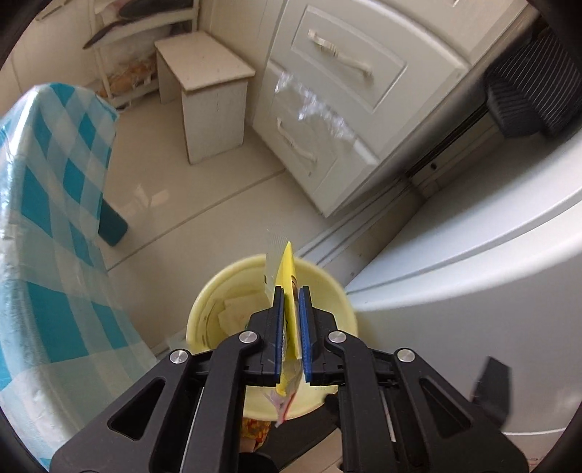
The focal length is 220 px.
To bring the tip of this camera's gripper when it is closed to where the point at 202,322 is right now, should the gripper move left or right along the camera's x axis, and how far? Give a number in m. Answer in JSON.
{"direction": "left", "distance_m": 0.108}

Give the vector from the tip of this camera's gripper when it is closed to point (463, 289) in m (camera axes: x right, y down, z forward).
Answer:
(0.168, 0.016, 0.034)

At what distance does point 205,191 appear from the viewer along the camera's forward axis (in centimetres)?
55.8

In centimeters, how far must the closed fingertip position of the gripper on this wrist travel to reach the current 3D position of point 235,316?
37.4

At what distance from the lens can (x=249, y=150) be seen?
638 mm

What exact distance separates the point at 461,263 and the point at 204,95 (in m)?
0.545

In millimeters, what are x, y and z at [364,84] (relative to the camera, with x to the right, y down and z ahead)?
(111, -225, 263)

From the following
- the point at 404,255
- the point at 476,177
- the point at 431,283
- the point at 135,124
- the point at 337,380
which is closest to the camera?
the point at 337,380

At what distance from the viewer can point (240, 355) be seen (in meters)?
0.068

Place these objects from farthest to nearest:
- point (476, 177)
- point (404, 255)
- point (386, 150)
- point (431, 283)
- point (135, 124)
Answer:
1. point (135, 124)
2. point (476, 177)
3. point (404, 255)
4. point (386, 150)
5. point (431, 283)

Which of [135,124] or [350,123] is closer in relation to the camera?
[350,123]

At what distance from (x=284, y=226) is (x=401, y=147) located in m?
0.361

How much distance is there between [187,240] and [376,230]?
21.43 inches

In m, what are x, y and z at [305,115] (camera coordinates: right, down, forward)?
(0.029, -0.225, 0.374)

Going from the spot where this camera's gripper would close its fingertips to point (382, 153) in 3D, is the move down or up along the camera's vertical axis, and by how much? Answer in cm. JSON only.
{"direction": "up", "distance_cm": 16.7}

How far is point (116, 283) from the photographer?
0.416 m

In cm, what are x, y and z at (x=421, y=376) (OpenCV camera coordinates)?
(4.2, 4.4, 5.2)

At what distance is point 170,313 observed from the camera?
43.9 centimetres

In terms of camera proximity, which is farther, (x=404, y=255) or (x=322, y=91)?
(x=404, y=255)

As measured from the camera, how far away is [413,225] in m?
0.587

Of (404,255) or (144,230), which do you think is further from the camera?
(144,230)

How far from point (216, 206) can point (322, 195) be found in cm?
26.9

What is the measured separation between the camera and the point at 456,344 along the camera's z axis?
0.186 metres

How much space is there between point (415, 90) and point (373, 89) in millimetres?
69

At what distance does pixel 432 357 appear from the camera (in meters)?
0.228

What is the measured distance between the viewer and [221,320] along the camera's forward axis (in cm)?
44.7

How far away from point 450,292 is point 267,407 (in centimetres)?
25.9
